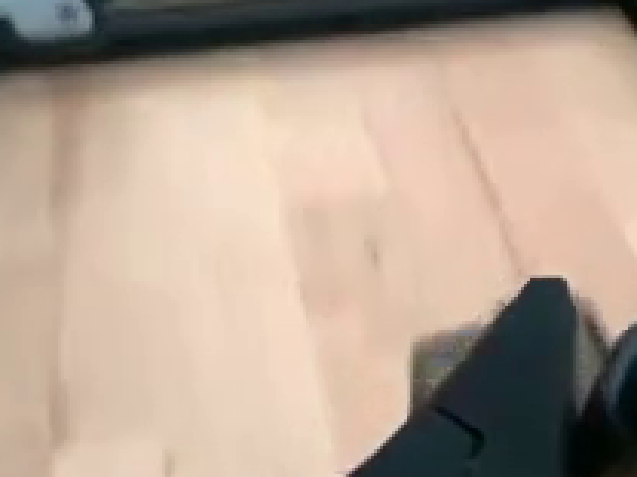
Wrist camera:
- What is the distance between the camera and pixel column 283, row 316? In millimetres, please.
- ~399 mm
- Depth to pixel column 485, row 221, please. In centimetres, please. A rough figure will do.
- ~43 cm
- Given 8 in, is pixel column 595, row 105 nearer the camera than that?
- no
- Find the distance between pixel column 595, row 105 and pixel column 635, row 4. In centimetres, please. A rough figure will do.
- ~8 cm
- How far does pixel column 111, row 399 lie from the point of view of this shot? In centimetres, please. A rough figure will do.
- ~38 cm
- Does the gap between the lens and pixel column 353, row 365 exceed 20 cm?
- yes
